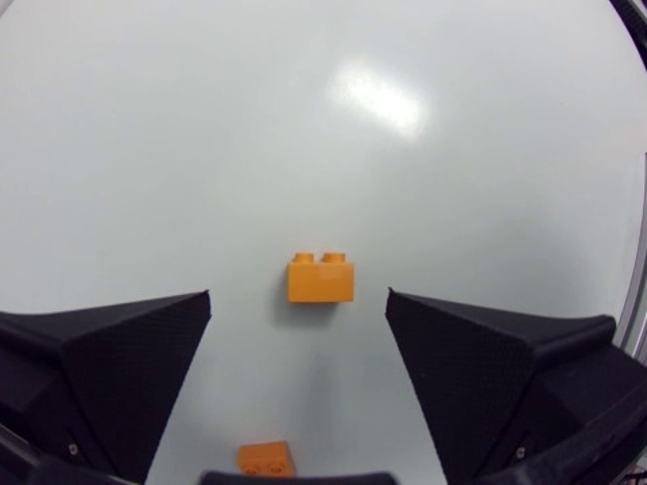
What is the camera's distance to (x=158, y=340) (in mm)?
72

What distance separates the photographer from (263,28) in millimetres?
175

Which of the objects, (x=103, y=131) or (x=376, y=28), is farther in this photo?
(x=376, y=28)

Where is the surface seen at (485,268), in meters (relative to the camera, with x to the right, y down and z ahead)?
(0.111, 0.019, 0.188)

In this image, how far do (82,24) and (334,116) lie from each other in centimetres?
25.5

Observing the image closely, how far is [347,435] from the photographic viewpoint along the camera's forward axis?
178 mm

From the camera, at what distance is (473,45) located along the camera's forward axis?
0.631 feet

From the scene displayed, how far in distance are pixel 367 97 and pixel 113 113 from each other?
0.582 feet

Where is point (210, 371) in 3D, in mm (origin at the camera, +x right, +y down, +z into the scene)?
(-68, 81, 170)

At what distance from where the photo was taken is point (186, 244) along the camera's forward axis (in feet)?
0.56

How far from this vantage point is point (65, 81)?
0.16m

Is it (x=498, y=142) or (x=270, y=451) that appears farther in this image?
(x=498, y=142)

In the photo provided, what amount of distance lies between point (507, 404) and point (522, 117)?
0.759 ft

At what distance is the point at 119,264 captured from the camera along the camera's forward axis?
0.17 m

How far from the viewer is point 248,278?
0.17m

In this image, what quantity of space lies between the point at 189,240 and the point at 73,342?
0.14 m

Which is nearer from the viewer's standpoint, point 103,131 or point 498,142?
point 103,131

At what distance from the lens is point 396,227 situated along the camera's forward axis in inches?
7.16

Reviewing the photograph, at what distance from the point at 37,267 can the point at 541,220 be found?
390mm

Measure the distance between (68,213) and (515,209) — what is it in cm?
32.2

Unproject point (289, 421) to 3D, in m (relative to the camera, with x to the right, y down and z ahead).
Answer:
(-0.020, 0.116, 0.174)
